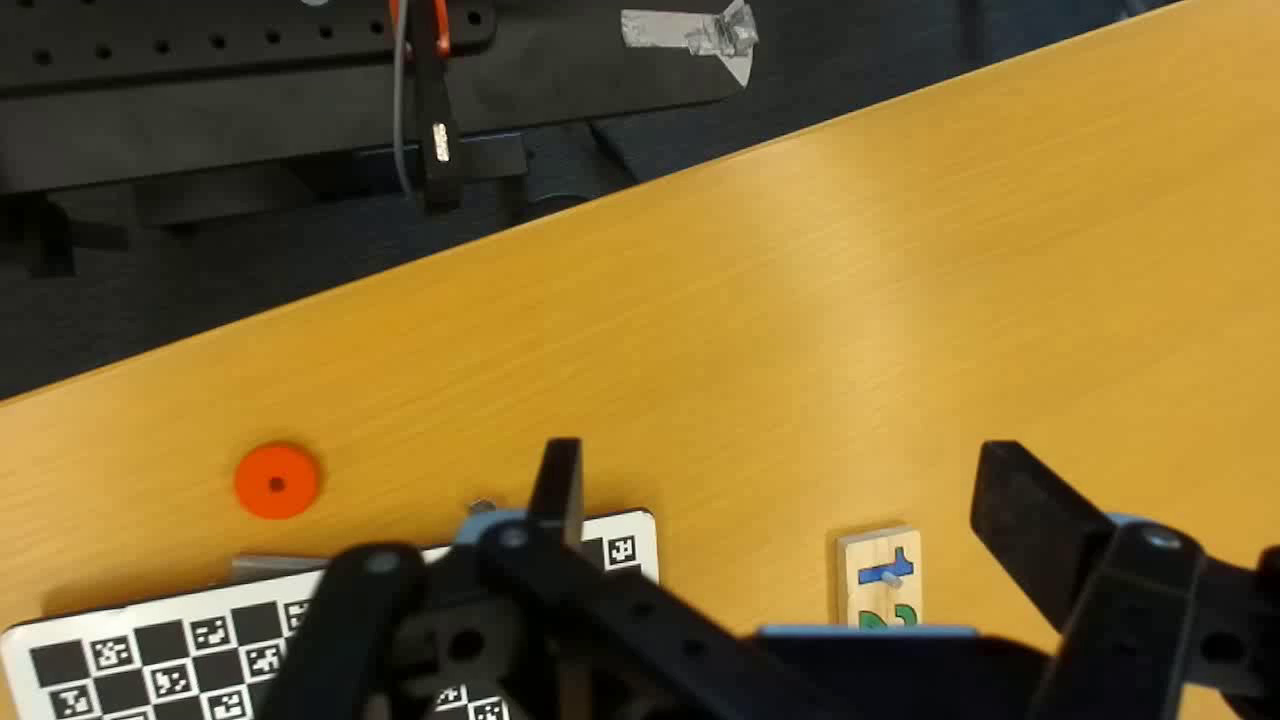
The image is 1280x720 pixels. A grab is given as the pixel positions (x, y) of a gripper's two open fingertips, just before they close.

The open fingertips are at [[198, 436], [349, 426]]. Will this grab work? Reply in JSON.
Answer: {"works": false, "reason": "slips"}

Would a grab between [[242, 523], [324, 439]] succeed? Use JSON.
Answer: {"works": true}

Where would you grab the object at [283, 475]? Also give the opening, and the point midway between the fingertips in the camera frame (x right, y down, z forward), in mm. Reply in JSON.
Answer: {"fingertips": [[221, 448], [336, 505]], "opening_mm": 59, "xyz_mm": [-177, 55, 358]}

